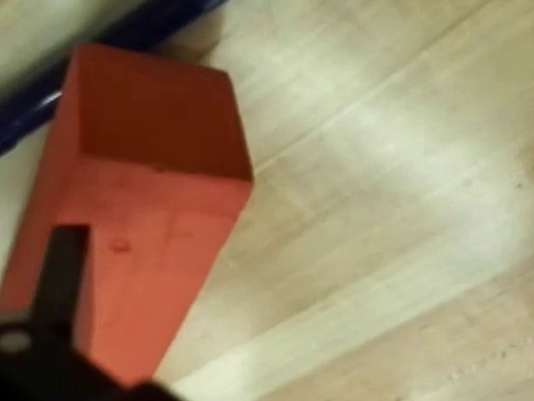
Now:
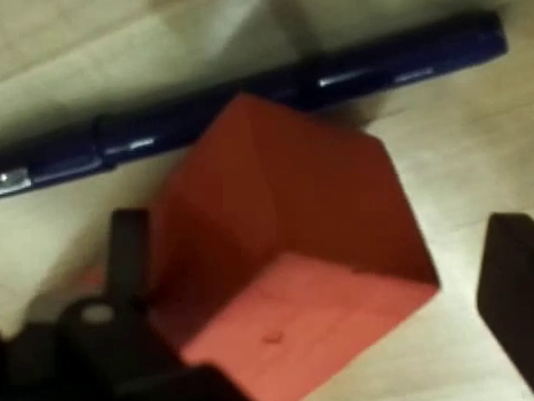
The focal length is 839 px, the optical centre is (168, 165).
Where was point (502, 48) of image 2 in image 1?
out of view
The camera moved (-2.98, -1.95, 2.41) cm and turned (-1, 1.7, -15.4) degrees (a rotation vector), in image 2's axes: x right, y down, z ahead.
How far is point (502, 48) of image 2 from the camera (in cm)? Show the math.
Same point in image 1: out of view, so can't triangulate
Depth by eye ≈ 15.3 cm
